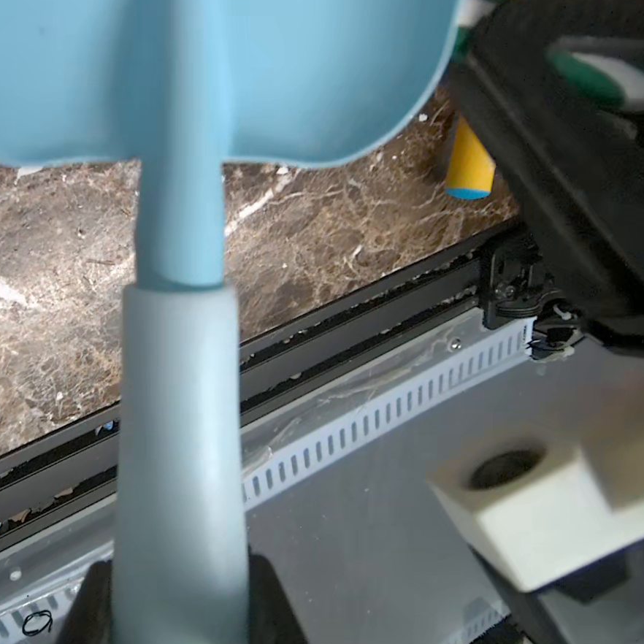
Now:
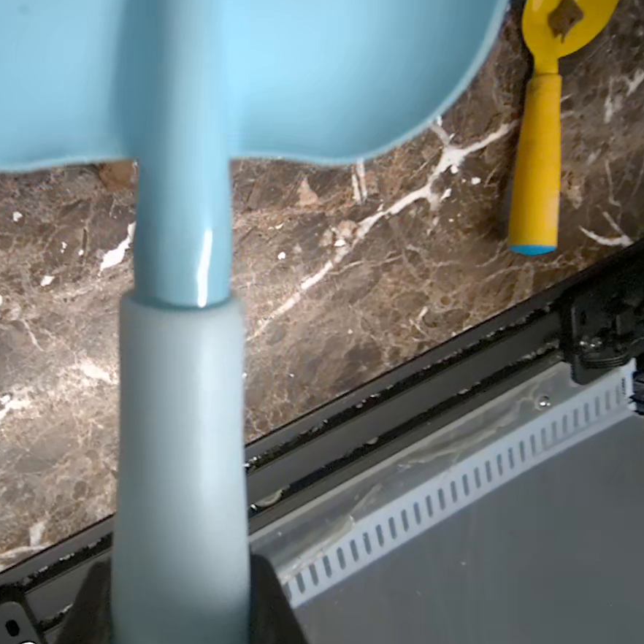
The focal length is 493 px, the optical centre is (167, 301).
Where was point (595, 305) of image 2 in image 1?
[512, 255]
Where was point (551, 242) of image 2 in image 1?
[485, 188]
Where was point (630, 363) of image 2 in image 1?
[535, 312]
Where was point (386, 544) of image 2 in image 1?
[299, 473]
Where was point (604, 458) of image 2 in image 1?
[498, 398]
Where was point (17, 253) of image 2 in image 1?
out of view
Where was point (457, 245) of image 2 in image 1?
[397, 184]
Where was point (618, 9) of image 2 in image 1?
out of view
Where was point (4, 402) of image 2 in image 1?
out of view
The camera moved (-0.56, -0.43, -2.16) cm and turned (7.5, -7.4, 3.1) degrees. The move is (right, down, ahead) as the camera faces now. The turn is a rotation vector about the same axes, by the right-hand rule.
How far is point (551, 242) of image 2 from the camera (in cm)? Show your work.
In image 1: (485, 188)
Lens distortion: small, but non-square pixels can throw off triangulation
Estimated depth ≈ 30.1 cm
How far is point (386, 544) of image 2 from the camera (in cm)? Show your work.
In image 1: (299, 473)
Lens distortion: small, but non-square pixels can throw off triangulation
Estimated depth ≈ 35.6 cm
